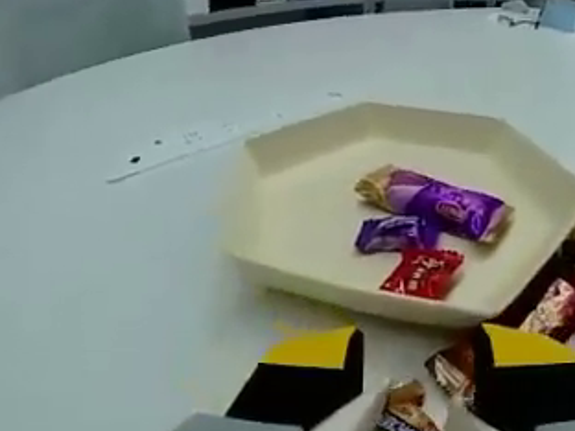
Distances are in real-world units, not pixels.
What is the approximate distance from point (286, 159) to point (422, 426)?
19.7cm

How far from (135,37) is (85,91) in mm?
326

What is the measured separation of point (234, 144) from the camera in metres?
0.334

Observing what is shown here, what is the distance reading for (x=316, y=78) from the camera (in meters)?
0.486

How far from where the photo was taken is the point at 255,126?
0.364 metres

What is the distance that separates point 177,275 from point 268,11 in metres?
2.017

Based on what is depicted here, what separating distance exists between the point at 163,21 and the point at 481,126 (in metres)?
0.839

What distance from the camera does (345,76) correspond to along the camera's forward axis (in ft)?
1.596

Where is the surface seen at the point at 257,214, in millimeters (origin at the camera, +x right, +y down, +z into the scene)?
(-18, 0, 228)

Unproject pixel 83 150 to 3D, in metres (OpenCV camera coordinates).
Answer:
(-0.223, -0.057, 0.372)

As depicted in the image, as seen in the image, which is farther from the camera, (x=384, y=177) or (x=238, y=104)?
(x=238, y=104)

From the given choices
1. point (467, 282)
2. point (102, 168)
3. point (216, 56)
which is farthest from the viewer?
point (216, 56)

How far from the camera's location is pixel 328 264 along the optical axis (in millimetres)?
193

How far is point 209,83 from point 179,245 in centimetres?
34.2

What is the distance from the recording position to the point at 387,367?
146 millimetres

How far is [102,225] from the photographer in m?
0.257

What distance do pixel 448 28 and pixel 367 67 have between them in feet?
1.460

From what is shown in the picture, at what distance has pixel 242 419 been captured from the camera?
75 millimetres

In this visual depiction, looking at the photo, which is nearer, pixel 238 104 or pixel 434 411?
pixel 434 411

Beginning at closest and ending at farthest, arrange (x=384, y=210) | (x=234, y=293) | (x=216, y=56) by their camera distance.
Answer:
(x=234, y=293) < (x=384, y=210) < (x=216, y=56)

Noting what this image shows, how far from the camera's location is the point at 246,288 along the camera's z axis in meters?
0.195

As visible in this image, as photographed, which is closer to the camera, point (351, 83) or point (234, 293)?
point (234, 293)

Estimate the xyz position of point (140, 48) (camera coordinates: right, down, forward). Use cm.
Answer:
(-38.5, -37.5, 84.8)
